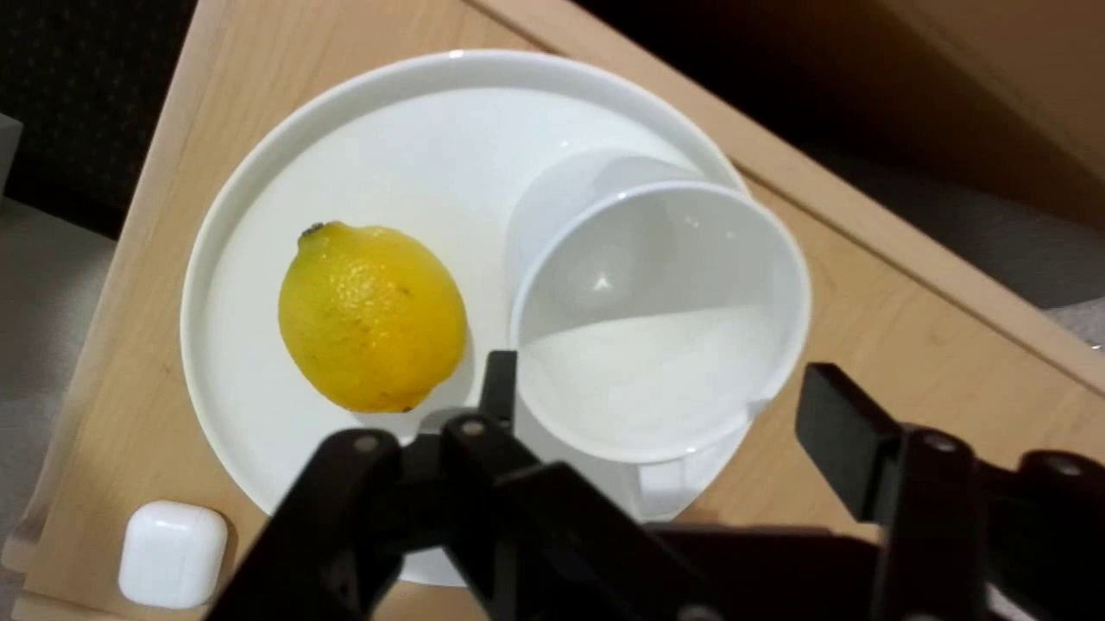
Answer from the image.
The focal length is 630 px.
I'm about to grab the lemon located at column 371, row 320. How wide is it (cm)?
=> I'd put it at 6.7 centimeters.
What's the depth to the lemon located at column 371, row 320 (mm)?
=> Around 217 millimeters.
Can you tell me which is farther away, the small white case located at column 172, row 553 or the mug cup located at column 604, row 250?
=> The small white case.
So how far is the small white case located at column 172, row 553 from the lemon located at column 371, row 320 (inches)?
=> Close to 7.6 inches.
